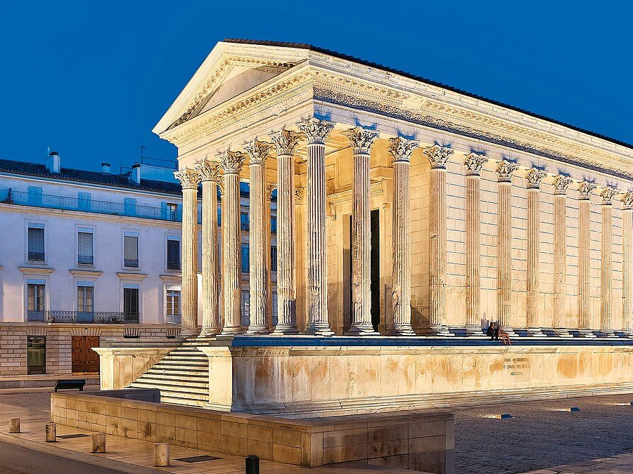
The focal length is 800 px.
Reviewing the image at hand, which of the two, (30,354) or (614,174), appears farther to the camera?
(30,354)

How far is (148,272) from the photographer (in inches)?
2296

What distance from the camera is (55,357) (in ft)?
179

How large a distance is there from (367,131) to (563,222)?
43.2 ft

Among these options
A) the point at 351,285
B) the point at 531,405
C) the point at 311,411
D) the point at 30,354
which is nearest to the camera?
the point at 311,411

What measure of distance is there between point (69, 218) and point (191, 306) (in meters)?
22.6

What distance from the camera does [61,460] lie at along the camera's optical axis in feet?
55.8

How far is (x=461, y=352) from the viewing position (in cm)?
3118

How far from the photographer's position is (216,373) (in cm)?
2597

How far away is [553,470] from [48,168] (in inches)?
2080

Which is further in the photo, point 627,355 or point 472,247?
point 627,355

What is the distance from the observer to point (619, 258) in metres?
41.5

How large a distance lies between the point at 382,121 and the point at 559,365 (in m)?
14.2

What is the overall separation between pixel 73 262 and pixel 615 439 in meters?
42.3

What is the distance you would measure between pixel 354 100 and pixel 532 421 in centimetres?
1310

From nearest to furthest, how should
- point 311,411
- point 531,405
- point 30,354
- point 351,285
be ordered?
point 311,411
point 531,405
point 351,285
point 30,354

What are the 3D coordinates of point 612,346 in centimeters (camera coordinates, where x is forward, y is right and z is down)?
(3840, 1436, 533)

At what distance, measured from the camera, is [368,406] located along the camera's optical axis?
27.9 meters

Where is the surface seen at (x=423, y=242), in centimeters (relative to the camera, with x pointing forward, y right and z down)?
(3358, 449, 24)

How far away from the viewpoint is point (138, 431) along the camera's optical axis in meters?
19.2

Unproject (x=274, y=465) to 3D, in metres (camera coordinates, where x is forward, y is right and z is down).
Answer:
(15.06, -0.79, 4.30)

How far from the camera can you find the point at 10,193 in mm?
54320

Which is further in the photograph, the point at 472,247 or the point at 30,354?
the point at 30,354
